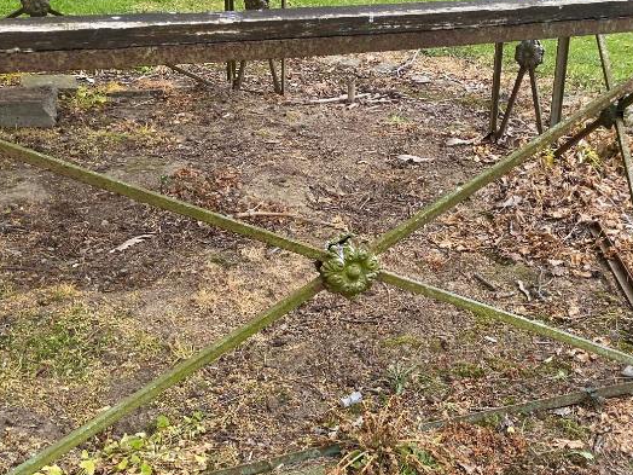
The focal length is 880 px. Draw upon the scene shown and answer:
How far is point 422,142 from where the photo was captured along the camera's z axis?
6.33 m

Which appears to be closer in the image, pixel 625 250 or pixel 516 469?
pixel 516 469

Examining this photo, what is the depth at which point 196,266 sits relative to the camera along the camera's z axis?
15.1 ft

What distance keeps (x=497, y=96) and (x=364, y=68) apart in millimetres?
2357

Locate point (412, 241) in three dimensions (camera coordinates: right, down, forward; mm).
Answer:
(541, 22, 4948)

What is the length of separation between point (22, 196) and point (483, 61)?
4.74m

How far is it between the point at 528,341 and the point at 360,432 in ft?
3.81

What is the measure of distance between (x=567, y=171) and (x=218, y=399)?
3056 millimetres

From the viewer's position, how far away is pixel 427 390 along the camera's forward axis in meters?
3.58

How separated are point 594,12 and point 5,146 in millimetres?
1837

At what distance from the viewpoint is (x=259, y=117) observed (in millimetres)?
6784

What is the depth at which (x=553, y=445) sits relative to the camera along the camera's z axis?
326cm

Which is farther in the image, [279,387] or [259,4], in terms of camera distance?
[259,4]

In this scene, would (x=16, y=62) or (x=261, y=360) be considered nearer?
(x=16, y=62)

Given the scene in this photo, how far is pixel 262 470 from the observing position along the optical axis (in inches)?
122

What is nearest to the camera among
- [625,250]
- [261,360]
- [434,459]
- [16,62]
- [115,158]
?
[16,62]

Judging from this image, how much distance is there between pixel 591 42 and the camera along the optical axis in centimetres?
894

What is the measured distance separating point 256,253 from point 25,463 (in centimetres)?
215

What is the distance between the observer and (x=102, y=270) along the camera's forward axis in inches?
179

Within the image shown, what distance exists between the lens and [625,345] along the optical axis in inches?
153

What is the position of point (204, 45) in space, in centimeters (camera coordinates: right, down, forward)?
(-30, -51, 240)

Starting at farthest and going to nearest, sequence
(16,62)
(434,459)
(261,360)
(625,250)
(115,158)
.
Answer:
(115,158)
(625,250)
(261,360)
(434,459)
(16,62)

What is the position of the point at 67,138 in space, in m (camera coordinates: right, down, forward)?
(-1.72, -0.68, 6.25)
